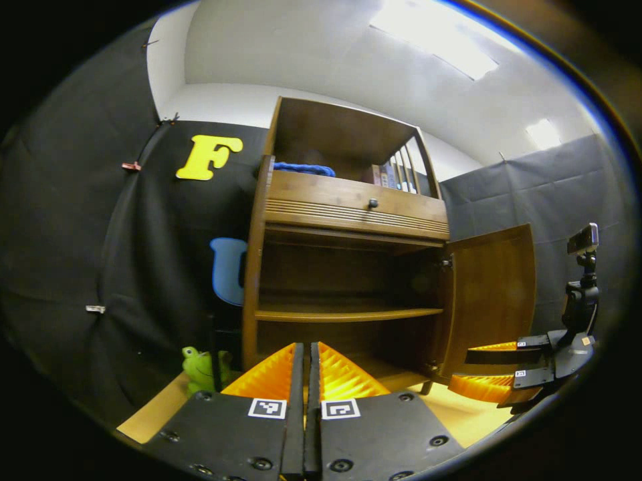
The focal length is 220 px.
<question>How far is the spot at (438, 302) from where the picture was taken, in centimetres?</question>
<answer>About 57.0 centimetres.</answer>
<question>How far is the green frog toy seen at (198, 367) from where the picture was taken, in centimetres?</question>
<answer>About 39.2 centimetres.</answer>
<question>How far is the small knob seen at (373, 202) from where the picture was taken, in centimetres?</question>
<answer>About 52.4 centimetres.</answer>
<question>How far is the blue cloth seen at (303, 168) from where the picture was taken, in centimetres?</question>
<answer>About 56.5 centimetres.</answer>
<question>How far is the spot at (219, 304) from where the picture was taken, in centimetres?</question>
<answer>About 76.4 centimetres.</answer>
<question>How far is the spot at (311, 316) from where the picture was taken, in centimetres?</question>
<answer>About 44.8 centimetres.</answer>
